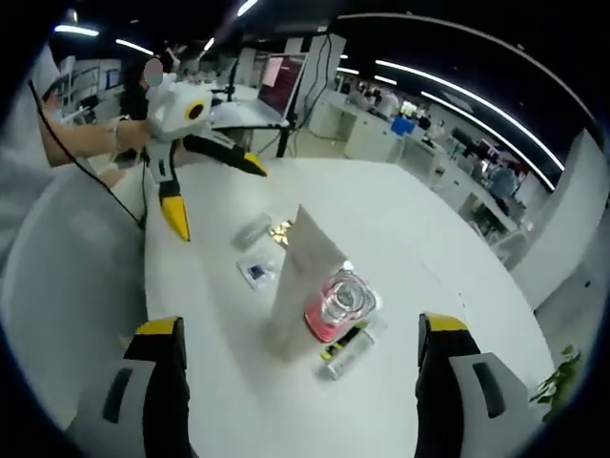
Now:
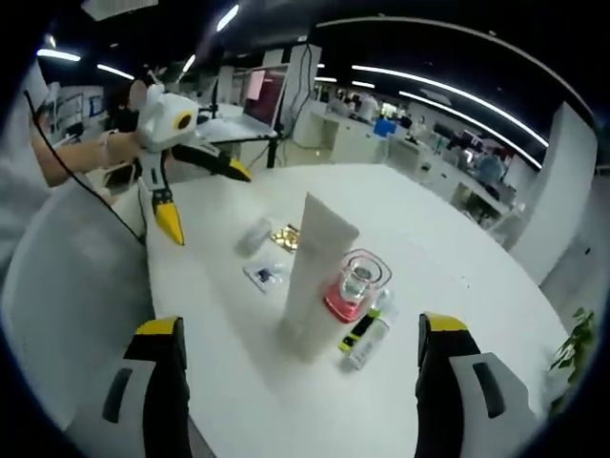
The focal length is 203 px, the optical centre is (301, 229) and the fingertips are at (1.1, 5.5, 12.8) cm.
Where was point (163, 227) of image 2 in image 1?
[168, 220]
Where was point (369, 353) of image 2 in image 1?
[349, 365]
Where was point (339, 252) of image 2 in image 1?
[325, 273]
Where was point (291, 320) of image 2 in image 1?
[277, 323]
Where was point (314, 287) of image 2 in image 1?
[299, 301]
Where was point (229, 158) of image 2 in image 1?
[243, 150]
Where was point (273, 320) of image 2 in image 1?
[260, 318]
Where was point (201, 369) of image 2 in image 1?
[196, 368]
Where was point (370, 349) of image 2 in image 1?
[351, 361]
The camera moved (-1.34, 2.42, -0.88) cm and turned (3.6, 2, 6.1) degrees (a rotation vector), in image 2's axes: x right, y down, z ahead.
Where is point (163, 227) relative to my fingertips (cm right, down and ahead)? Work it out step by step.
In image 1: (168, 220)
Lens distortion: too large to triangulate
Depth by eye ≈ 18.4 cm
Right of the camera ≈ -15.0 cm
Down from the camera ≈ -0.3 cm
Offset = (right, down, depth) - fingertips = (-15.0, -0.3, 18.4) - (1.1, 5.5, 12.8) = (-16.1, -5.8, 5.6) cm
Would closing now pinch that exact spot? no
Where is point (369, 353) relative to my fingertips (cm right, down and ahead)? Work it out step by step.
In image 1: (349, 365)
Lens distortion: too large to triangulate
Depth by eye ≈ 21.5 cm
Right of the camera ≈ 8.7 cm
Down from the camera ≈ 15.9 cm
Offset = (right, down, depth) - fingertips = (8.7, 15.9, 21.5) - (1.1, 5.5, 12.8) = (7.6, 10.4, 8.7) cm
Would closing now pinch that exact spot? no
